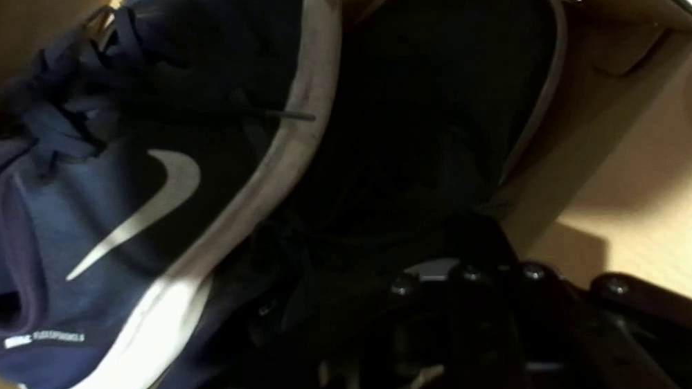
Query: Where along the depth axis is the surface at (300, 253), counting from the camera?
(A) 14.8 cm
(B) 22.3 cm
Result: (B)
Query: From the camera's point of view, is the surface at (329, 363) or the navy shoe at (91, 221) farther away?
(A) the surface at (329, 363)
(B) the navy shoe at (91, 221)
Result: (B)
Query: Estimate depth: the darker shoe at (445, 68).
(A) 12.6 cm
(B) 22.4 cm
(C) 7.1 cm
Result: (B)
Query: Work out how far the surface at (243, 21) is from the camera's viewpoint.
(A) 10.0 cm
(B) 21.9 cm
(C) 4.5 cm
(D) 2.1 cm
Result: (B)
